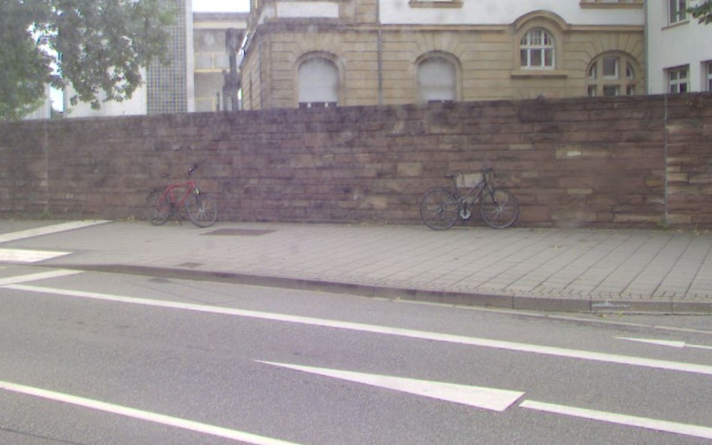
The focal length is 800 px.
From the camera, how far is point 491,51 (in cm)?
3143

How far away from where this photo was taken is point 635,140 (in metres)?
14.2

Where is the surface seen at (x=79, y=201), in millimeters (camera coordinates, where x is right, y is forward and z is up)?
(-6369, 17855, 451)

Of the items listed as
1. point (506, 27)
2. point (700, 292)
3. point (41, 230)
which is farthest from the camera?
point (506, 27)

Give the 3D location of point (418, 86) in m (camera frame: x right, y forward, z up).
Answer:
(2.40, 31.37, 5.11)

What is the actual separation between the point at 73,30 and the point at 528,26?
1731cm

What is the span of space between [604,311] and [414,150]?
23.6ft

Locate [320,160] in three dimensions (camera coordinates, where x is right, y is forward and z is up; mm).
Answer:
(-735, 15920, 1187)

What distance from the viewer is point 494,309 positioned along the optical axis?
29.1ft

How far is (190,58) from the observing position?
53159 mm

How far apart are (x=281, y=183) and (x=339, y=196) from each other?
4.22ft

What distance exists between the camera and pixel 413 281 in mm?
9769

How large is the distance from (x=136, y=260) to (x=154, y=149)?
607 centimetres

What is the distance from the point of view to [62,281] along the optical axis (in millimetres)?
10245

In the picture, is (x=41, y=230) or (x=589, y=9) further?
(x=589, y=9)

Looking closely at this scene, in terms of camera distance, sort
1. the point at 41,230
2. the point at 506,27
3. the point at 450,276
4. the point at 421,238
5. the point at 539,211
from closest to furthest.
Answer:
the point at 450,276 < the point at 421,238 < the point at 539,211 < the point at 41,230 < the point at 506,27

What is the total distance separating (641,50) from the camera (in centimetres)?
3259

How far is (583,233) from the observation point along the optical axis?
1411cm

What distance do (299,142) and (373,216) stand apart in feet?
6.79

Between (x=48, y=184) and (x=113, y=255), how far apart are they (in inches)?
265

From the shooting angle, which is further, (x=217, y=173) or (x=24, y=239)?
(x=217, y=173)

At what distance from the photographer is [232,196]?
1661 centimetres

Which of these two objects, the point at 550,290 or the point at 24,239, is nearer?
the point at 550,290
